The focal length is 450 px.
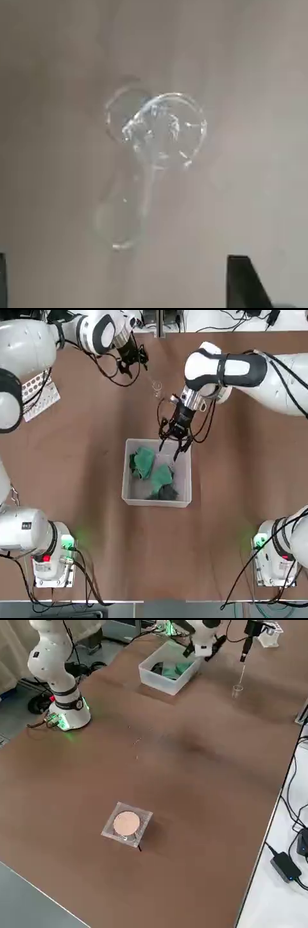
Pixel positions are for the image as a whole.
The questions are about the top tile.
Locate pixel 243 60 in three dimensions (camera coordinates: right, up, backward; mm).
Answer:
(68, 71, -341)

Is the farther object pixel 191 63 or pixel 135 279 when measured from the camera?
pixel 135 279

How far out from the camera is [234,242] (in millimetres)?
389

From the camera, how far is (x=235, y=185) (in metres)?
0.372

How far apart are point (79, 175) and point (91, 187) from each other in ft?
0.044

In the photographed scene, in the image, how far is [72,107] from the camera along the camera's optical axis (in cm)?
29.7

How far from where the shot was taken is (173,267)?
1.215 ft

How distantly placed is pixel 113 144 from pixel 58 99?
5.1 cm

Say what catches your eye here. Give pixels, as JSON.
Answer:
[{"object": "beaker", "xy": [157, 127]}]

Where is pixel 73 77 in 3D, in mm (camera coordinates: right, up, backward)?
(-53, 50, -292)

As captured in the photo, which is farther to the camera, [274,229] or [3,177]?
[274,229]

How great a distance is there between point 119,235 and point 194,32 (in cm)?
15.9

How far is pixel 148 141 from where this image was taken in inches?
12.91

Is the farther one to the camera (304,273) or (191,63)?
(304,273)

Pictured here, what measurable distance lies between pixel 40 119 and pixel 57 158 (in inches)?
1.18

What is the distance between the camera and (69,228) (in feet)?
1.056

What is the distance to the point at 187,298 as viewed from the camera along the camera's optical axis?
1.264ft

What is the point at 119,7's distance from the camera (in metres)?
0.290
